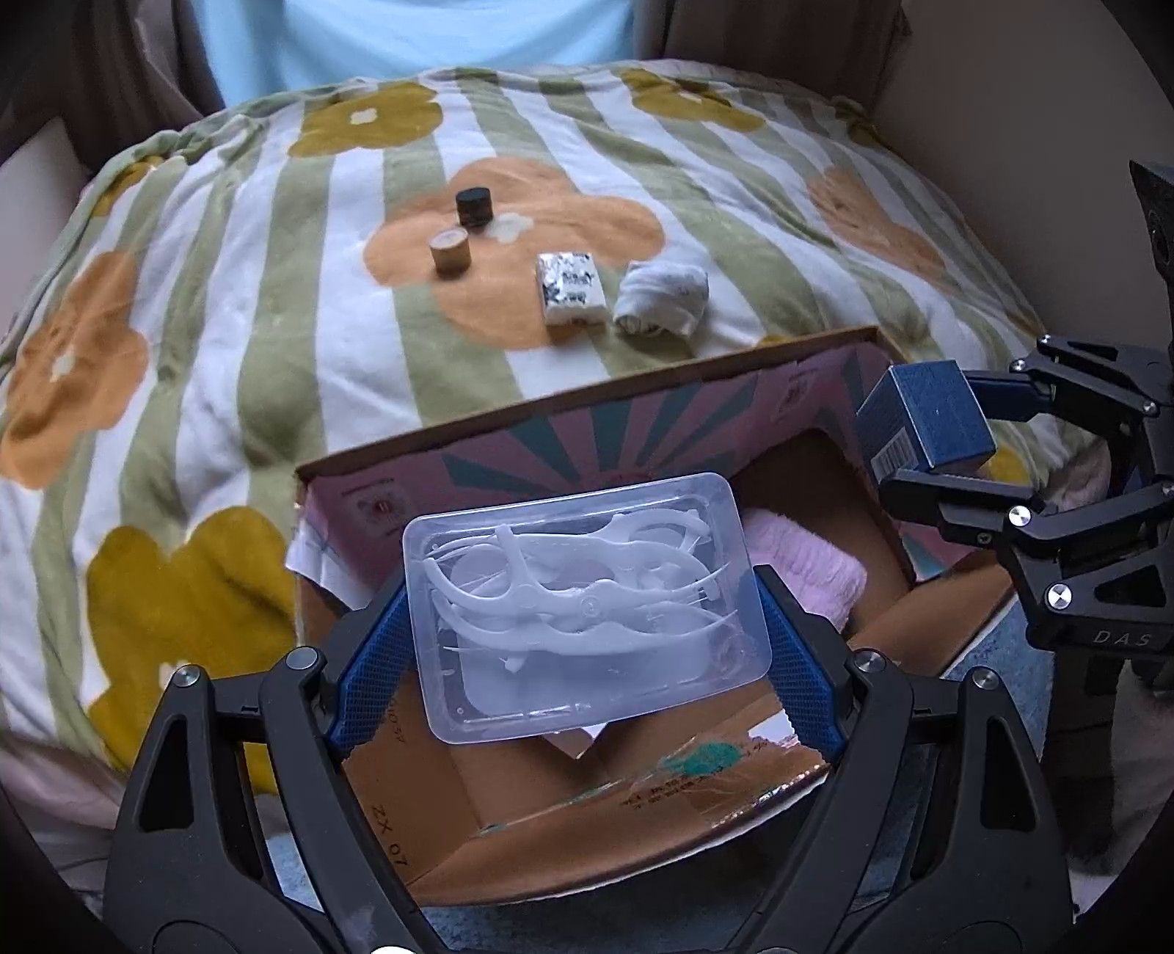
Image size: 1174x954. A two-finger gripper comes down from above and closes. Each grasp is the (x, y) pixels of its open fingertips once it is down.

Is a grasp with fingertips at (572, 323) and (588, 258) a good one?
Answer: Yes

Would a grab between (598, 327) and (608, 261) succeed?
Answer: No

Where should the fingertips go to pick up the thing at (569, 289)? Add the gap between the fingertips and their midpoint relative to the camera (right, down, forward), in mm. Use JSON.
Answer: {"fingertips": [[531, 318], [600, 261]], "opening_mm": 90, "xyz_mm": [-16, -125, 336]}

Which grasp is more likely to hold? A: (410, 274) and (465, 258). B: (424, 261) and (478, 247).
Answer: B

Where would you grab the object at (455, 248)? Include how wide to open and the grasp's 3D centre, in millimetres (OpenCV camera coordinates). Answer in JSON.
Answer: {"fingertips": [[420, 260], [482, 247]], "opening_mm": 54, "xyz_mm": [-117, -166, 350]}

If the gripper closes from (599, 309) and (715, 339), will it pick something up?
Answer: No

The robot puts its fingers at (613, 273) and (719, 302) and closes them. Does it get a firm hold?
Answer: Yes

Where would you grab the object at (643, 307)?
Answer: [[614, 283], [712, 304]]

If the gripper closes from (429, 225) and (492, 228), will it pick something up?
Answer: No

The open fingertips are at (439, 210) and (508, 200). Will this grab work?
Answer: Yes

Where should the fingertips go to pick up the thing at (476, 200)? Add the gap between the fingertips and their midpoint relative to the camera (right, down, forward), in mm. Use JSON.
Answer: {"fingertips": [[446, 211], [501, 203]], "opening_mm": 55, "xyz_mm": [-113, -236, 389]}

